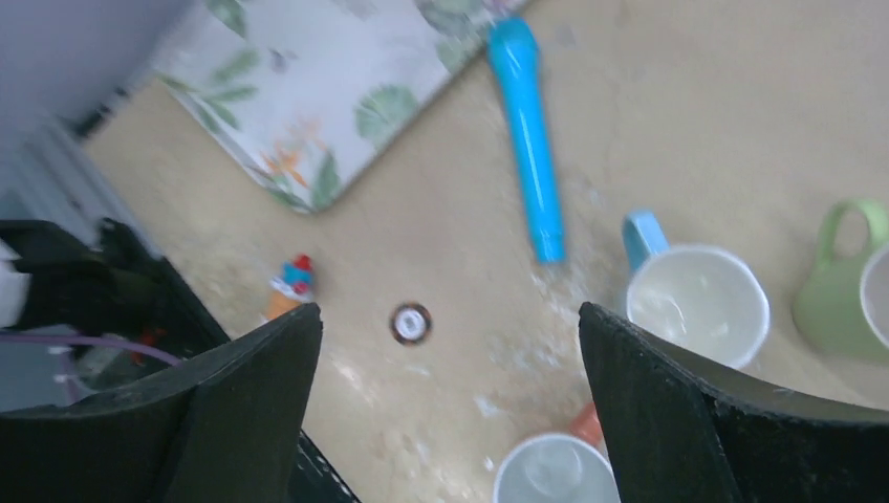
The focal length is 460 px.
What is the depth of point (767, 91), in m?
0.411
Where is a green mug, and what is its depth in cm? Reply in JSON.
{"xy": [839, 293], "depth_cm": 29.9}
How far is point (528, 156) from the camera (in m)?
0.406
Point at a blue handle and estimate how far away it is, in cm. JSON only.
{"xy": [646, 233], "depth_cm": 30.8}
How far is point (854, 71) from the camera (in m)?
0.401
